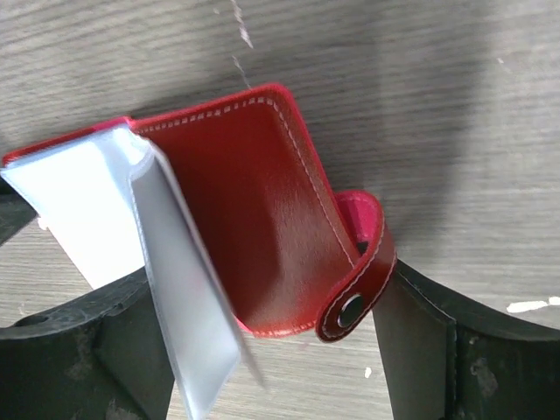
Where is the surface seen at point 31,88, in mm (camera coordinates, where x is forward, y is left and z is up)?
(153, 100, 49)

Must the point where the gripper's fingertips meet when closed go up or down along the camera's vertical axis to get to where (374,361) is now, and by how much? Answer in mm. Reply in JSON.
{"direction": "down", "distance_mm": 59}

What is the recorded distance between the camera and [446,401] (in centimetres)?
7.5

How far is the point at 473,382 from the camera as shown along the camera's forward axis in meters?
0.064

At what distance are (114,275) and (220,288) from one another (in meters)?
0.073

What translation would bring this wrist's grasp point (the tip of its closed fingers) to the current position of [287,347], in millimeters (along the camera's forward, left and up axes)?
(51, -4, -56)

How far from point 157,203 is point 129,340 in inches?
1.60

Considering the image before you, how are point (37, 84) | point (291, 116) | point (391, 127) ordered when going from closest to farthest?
point (291, 116) < point (391, 127) < point (37, 84)

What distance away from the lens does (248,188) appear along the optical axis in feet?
0.369

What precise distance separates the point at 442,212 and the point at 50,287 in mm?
228

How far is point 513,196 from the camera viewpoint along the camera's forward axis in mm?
122

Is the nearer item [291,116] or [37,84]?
[291,116]

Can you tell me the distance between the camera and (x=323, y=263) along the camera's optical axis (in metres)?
0.118

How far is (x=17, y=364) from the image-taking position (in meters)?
0.052

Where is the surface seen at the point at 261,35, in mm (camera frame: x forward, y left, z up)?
(117, 6, 54)

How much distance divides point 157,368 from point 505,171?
0.121m

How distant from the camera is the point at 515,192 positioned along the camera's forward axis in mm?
121

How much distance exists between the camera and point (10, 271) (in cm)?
23.7

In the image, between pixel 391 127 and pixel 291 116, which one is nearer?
pixel 291 116

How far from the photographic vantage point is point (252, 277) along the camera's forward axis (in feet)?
0.421

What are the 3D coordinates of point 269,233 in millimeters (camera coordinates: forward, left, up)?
(118, 3, -7)

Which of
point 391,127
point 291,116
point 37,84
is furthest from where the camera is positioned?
point 37,84

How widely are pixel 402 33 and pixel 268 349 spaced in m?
0.166

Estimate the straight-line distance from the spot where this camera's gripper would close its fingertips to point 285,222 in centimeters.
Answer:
3.7

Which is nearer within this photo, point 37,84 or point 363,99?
point 363,99

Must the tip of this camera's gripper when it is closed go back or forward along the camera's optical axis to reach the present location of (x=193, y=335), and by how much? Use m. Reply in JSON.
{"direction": "back", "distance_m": 0.025}
